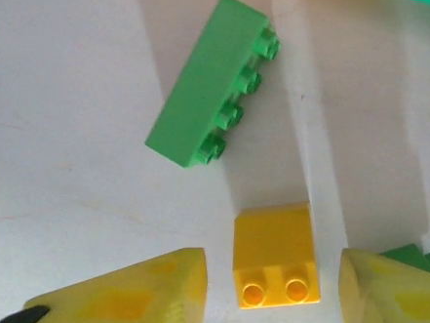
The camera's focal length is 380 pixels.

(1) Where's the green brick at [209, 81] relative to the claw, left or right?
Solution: Left
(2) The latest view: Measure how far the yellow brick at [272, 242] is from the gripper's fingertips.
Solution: 0.058 metres
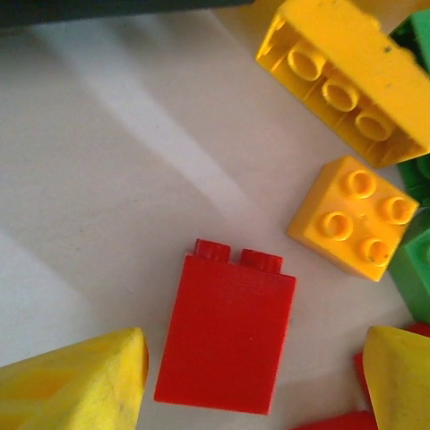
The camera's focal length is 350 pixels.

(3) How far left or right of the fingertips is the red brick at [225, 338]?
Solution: Left 0.008 metres
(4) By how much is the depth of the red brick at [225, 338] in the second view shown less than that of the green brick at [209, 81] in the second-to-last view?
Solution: 0.048 metres
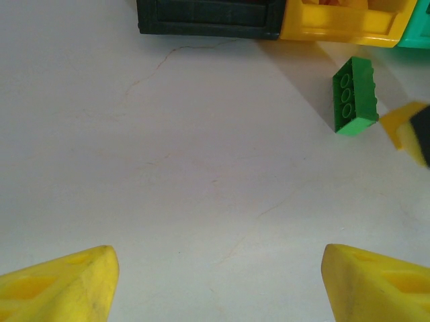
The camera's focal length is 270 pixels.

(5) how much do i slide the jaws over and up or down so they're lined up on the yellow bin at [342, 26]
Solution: Right 0.112 metres; up 0.080 metres
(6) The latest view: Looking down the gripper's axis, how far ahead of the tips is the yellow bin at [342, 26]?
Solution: 0.196 metres
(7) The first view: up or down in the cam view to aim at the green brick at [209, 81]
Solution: Up
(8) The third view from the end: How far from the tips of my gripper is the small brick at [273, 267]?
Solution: 0.049 metres
